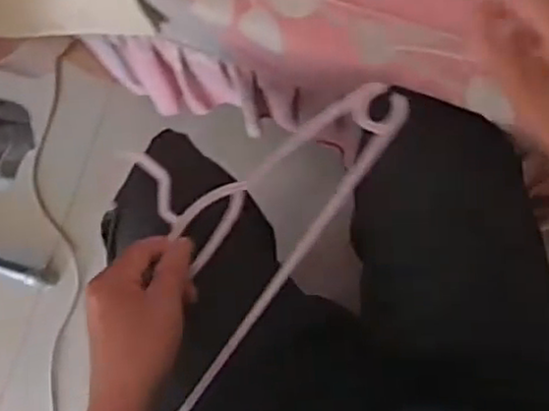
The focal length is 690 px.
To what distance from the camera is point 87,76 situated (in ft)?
3.59

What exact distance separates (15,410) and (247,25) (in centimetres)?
83.0

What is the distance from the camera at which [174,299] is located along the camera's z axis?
21.36 inches

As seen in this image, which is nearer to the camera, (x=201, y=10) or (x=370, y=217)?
(x=201, y=10)

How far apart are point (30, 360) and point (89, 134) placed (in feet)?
1.23

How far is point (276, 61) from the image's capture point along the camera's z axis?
639 mm

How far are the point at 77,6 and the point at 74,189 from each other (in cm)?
53.6

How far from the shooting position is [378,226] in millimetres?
633

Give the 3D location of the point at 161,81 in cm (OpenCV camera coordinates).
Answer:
(-13.6, -15.1, 85.0)

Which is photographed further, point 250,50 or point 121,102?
point 121,102

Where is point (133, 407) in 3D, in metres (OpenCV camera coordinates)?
(-0.102, 0.146, 0.506)

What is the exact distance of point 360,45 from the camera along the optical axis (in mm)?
543

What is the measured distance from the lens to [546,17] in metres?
0.41

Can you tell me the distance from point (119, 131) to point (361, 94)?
639 millimetres

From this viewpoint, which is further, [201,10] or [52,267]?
[52,267]

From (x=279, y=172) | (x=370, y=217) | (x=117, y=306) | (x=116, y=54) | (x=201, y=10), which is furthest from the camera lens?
(x=279, y=172)

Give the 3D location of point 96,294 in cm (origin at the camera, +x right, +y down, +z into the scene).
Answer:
(-13.2, 6.7, 52.4)

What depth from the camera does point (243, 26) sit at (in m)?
0.58

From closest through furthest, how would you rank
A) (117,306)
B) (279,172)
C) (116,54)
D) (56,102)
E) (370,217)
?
1. (117,306)
2. (370,217)
3. (116,54)
4. (279,172)
5. (56,102)

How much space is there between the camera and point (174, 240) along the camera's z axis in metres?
0.56

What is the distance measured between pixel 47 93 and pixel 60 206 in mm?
178

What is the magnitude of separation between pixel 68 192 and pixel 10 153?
0.28 m

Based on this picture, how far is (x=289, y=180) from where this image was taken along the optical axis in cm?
101.3
